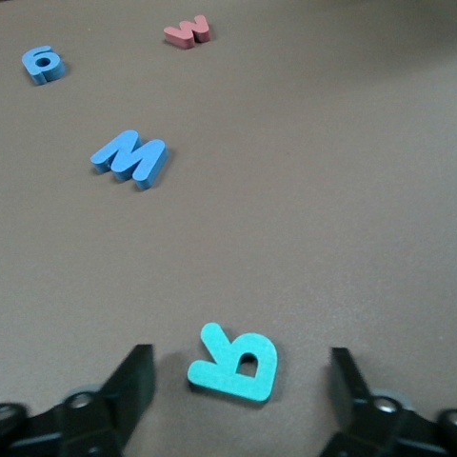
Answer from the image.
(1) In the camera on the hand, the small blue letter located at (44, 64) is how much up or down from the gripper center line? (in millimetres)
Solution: Up: 175 mm
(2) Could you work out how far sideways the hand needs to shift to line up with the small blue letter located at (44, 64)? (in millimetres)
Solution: Left: 150 mm
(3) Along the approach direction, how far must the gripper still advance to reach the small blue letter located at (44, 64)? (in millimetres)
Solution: 116 mm
